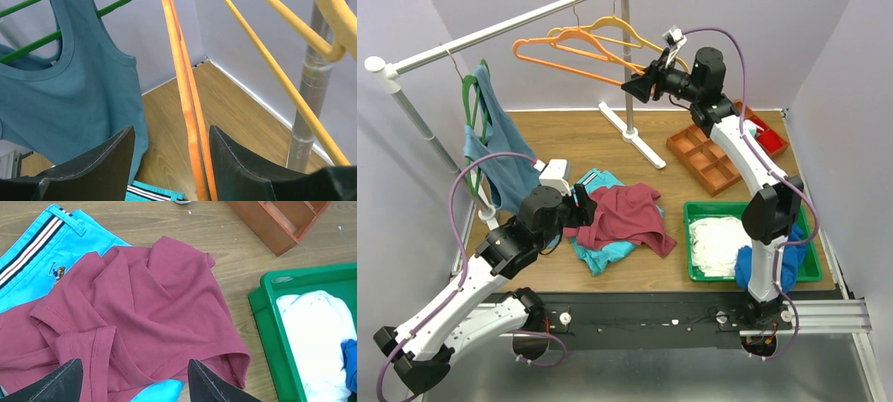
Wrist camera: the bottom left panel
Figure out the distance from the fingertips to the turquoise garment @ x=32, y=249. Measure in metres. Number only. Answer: 0.274
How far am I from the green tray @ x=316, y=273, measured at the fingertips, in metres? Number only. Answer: 0.445
